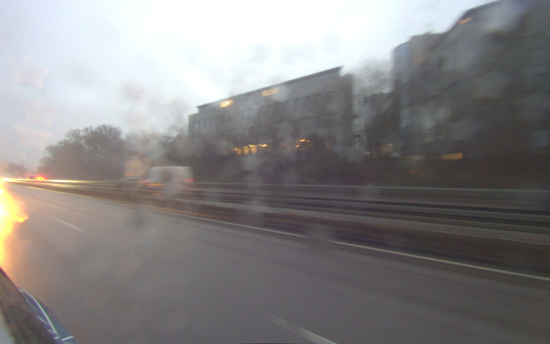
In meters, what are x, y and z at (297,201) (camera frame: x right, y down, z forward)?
(0.81, 0.90, 8.59)

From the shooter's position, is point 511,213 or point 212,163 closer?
point 511,213

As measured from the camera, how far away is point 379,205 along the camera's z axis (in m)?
6.95

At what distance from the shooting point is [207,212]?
1131cm

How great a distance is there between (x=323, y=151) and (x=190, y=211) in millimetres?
23673

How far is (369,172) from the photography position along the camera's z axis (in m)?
29.6

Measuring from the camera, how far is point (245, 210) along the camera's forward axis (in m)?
11.8

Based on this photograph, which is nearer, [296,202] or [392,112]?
[296,202]

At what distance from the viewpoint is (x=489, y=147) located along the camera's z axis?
21539 mm

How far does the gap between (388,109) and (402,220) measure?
2103cm

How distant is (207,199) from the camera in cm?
1169

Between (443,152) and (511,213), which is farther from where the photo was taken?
(443,152)

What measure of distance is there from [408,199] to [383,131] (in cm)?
2444

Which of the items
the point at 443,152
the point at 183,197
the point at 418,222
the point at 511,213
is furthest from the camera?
the point at 443,152

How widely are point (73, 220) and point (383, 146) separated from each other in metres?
30.1

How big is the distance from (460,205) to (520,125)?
2071 centimetres

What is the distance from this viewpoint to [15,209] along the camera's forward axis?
13423mm

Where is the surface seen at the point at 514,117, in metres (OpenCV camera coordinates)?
(18.10, -3.82, 21.21)

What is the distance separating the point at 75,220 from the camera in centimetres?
1003

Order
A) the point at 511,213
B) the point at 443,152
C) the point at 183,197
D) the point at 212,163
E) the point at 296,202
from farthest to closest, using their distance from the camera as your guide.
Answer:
the point at 212,163
the point at 443,152
the point at 183,197
the point at 296,202
the point at 511,213

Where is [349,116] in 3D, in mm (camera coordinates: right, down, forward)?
(7177, -4787, 25956)

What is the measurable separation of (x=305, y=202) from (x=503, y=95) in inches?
769

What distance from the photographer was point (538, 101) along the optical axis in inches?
765
